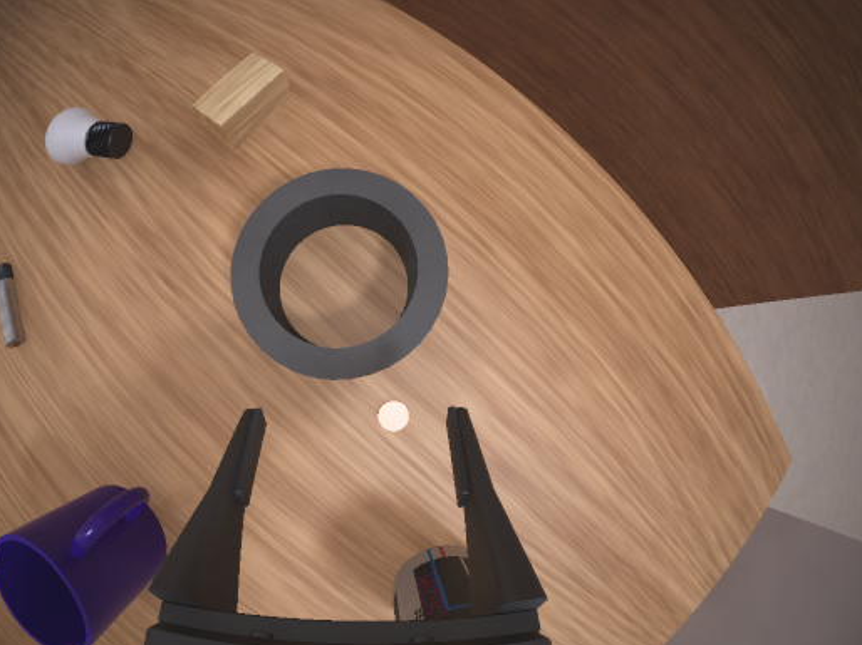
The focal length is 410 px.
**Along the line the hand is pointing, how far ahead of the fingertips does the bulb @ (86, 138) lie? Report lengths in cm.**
15.7cm

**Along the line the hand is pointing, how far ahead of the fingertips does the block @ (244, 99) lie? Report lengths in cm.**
16.5cm

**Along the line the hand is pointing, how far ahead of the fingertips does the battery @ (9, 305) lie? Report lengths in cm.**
9.9cm

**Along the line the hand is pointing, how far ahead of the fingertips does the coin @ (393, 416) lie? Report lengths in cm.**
6.6cm

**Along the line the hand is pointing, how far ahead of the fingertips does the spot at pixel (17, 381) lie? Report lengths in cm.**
7.3cm

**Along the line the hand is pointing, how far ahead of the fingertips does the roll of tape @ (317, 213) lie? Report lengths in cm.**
11.8cm

